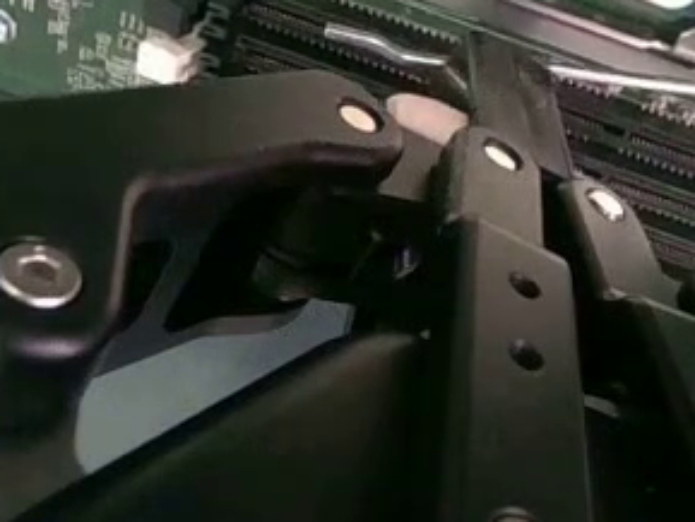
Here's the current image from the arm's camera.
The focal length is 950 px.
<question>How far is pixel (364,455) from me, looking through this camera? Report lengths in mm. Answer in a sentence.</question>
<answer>The z-distance from the camera to pixel (364,455) is 77 millimeters.</answer>
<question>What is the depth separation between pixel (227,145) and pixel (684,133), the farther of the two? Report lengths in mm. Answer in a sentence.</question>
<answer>Measured from the camera, pixel (684,133) sits behind pixel (227,145) by 68 millimeters.</answer>
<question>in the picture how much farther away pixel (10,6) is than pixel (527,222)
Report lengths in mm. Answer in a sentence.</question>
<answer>Compared with pixel (527,222), pixel (10,6) is farther from the lens by 77 millimeters.</answer>
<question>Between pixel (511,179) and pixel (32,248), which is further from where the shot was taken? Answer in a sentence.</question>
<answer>Checking pixel (32,248) against pixel (511,179), the farther from the camera turns out to be pixel (511,179).</answer>
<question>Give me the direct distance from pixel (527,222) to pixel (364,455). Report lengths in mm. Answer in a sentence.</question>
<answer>Pixel (364,455) lies at a distance from pixel (527,222) of about 42 millimeters.</answer>
